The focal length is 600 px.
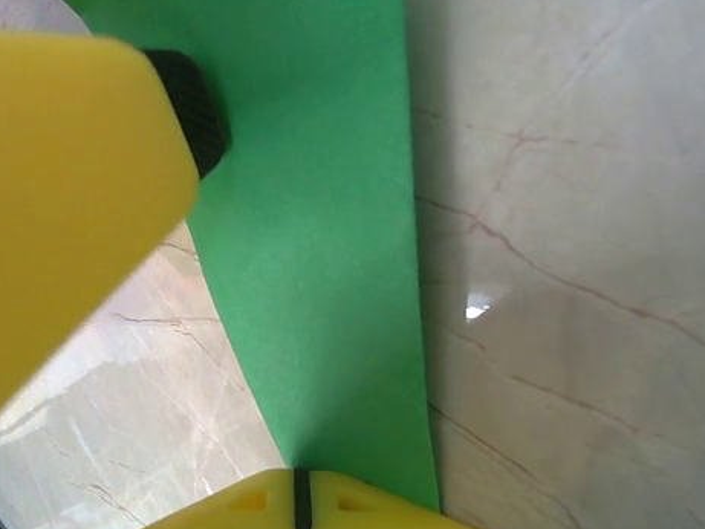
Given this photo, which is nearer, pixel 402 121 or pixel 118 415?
pixel 402 121

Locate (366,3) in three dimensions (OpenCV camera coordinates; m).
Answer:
(0.001, -0.026, 0.060)

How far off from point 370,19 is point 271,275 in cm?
3.6

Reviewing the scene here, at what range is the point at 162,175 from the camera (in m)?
0.048

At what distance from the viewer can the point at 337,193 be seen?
0.070m

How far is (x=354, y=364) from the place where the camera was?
0.077 m

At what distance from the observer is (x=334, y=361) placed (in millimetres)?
79

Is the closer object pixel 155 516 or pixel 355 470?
pixel 355 470

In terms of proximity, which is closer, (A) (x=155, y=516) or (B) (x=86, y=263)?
(B) (x=86, y=263)

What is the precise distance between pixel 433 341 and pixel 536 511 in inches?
0.84

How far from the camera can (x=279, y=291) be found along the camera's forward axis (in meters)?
0.082

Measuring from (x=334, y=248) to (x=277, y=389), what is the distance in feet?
0.092

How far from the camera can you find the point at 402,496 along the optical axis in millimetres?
79

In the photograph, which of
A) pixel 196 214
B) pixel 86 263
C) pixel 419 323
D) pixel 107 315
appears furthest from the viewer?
pixel 107 315

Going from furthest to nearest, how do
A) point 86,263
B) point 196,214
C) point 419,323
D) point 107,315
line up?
point 107,315 > point 196,214 > point 419,323 > point 86,263

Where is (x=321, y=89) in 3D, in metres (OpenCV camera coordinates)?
(-0.003, -0.019, 0.066)

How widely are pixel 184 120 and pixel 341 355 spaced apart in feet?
0.119

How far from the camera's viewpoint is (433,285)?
6.7cm

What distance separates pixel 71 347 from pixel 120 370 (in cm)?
2.6

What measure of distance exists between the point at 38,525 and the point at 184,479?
6.39 inches

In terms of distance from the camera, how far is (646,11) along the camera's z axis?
0.047 m

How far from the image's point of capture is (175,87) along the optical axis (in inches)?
2.92

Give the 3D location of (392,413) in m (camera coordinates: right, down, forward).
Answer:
(0.005, 0.019, 0.075)
